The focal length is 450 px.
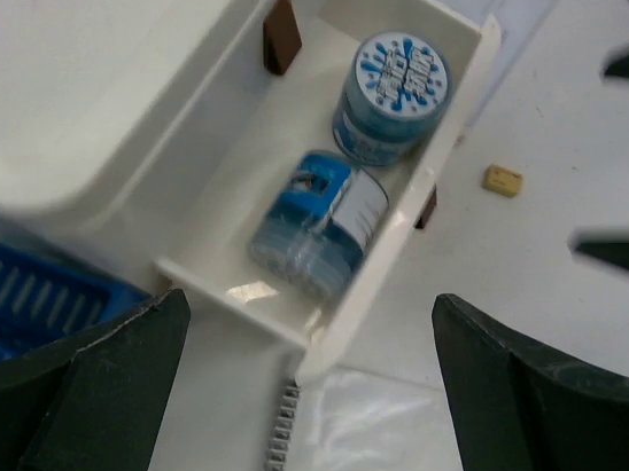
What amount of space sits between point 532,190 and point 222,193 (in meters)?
0.302

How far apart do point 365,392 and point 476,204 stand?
20.5 centimetres

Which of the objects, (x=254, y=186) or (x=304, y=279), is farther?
(x=254, y=186)

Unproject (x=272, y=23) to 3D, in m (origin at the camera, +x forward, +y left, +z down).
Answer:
(0.207, 0.019, -0.096)

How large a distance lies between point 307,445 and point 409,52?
0.928 ft

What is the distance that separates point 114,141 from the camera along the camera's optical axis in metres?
0.149

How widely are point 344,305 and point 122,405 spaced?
0.147 metres

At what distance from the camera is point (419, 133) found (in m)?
0.282

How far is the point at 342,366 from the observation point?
0.357 m

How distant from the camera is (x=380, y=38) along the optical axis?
0.279 meters

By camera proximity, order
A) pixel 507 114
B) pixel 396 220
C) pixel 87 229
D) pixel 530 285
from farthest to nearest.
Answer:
pixel 507 114 > pixel 530 285 > pixel 396 220 > pixel 87 229

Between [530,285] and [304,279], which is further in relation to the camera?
[530,285]

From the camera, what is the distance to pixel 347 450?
1.112 feet

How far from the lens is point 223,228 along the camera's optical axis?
0.317 metres

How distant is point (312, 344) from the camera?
230 millimetres

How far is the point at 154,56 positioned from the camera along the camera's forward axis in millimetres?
157

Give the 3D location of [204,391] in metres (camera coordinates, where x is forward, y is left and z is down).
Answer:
(0.355, 0.087, 0.124)

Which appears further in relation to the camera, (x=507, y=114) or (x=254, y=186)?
(x=507, y=114)

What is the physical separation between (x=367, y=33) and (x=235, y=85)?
0.191 metres

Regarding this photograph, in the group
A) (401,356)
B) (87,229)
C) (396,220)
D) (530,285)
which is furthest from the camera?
(530,285)

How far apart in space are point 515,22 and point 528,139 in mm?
137

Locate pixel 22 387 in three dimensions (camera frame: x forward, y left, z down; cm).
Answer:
(7.2, 4.7, 2.4)

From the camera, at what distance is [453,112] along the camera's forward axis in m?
0.278
